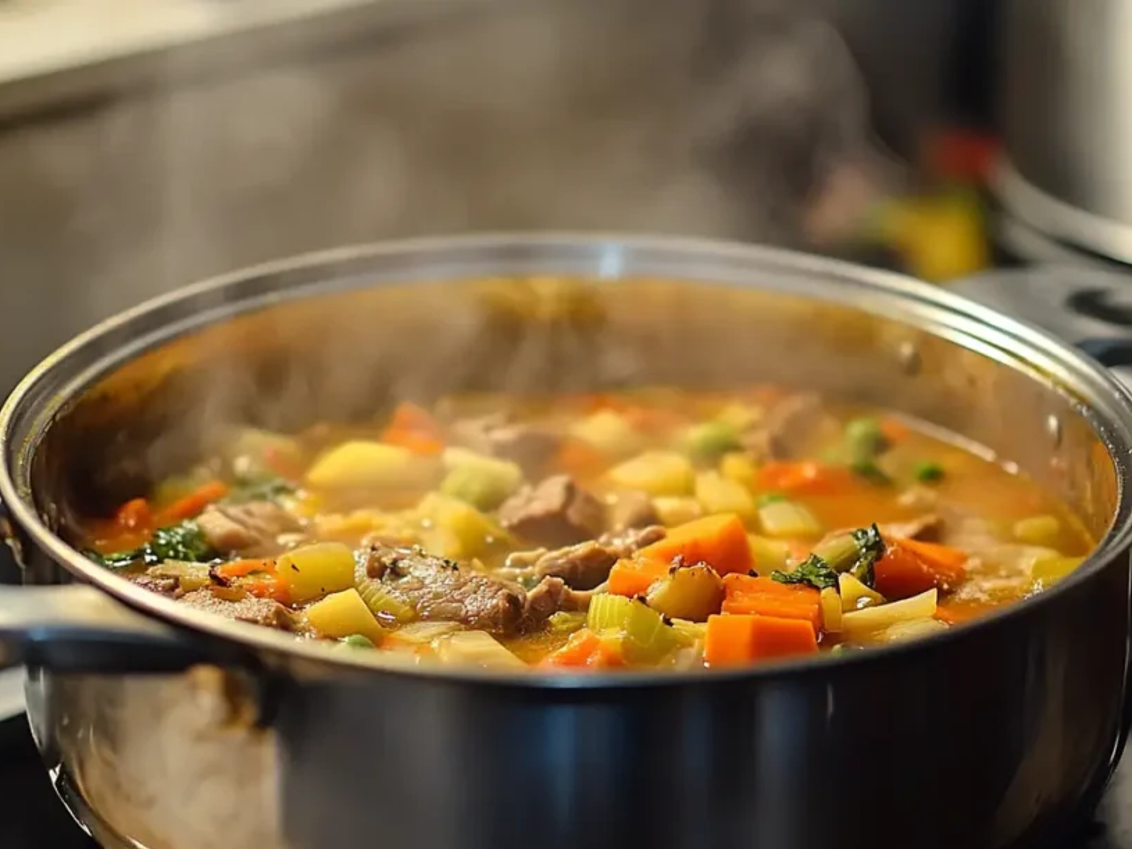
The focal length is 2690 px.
Need the farther of the carrot chunk located at (756, 639) and the diced potato located at (372, 468) from the camera.
Answer:
diced potato
closer to camera: the spot at pixel (1113, 238) or the beef chunk located at (447, 589)?
Answer:
beef chunk located at (447, 589)
Find the depth of the spot at pixel (841, 702). In inches, please. Leave out the unit.
Answer:
17.5
Is the camera more than 50 inches away from the spot at pixel (409, 335)? Answer yes or no.
Answer:
No
What is the distance between the camera and the spot at pixel (346, 345)? In inches, please. Leave out the unit.
Answer:
25.6
